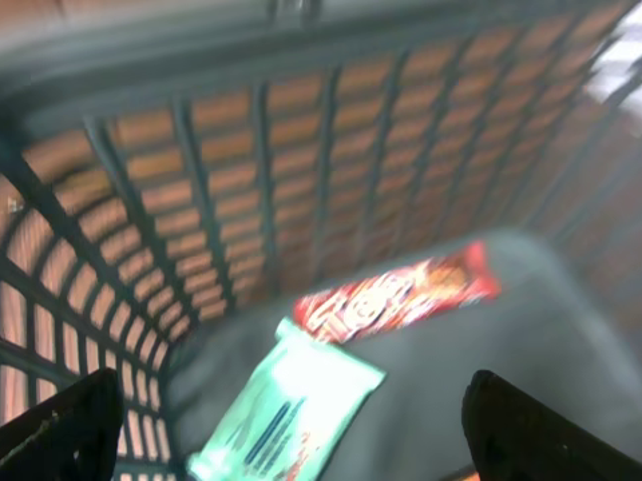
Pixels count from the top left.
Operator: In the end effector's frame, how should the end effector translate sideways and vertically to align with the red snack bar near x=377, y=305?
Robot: Move 7.1cm right and 13.1cm down.
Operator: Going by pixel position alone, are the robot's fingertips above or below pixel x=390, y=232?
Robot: In the 2D image, the robot's fingertips are below pixel x=390, y=232.
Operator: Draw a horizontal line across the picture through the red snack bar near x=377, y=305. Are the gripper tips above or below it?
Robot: The gripper tips appear below the red snack bar near x=377, y=305 in the picture.
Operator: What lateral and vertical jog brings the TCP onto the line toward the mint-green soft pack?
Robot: 0.1cm right and 18.5cm down.
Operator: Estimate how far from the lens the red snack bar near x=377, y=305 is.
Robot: I'd say 35.5cm.
